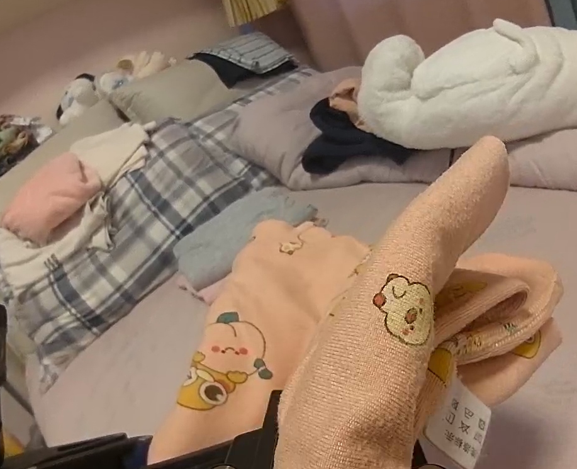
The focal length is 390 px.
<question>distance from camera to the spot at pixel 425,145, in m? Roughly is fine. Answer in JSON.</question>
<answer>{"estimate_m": 0.54}</answer>
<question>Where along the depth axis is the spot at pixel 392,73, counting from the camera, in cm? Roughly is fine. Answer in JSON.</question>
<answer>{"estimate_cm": 54}</answer>
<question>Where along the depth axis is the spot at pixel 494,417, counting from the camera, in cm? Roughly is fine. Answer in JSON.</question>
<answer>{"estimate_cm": 23}</answer>
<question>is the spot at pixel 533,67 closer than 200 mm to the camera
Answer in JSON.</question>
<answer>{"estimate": false}</answer>
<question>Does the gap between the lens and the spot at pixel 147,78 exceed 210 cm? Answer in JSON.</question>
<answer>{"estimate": false}</answer>
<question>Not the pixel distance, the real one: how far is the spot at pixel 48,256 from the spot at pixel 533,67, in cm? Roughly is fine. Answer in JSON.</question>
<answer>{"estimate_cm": 85}</answer>
